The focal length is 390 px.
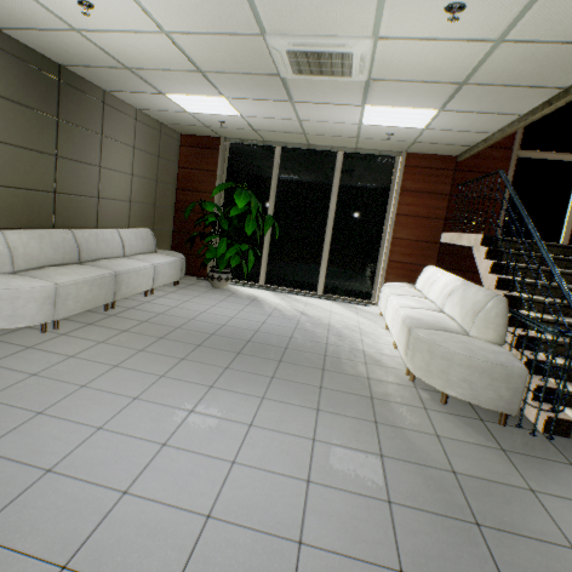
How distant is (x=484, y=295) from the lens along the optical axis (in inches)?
181

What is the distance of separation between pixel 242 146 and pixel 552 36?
654 cm

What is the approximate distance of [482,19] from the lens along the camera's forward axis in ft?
9.97

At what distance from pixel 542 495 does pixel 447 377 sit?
124 cm

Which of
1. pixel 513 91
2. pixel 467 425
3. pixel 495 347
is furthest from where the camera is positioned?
pixel 513 91

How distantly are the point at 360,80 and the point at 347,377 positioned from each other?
3298mm

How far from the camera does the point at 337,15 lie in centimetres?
312

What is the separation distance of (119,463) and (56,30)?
431 centimetres

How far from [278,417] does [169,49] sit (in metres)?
3.94

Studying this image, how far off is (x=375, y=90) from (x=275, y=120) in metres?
2.36

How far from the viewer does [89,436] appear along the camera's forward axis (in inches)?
102

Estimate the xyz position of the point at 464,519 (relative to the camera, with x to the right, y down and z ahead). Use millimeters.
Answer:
(1053, 1389, 2445)

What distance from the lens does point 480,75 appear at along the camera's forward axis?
4.07 m

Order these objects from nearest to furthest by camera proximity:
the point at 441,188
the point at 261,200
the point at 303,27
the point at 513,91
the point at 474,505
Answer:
the point at 474,505, the point at 303,27, the point at 513,91, the point at 441,188, the point at 261,200

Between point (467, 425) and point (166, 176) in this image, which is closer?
point (467, 425)

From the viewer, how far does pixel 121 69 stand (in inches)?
190

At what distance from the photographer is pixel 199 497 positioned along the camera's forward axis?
2.23m

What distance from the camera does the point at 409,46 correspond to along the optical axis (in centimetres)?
356

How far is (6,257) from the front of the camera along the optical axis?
426 cm

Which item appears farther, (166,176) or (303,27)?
(166,176)

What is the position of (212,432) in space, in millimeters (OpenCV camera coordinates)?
(-560, 1093, 2897)

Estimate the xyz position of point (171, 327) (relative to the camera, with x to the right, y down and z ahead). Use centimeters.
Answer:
(-157, 56, 517)

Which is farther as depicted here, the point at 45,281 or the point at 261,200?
the point at 261,200
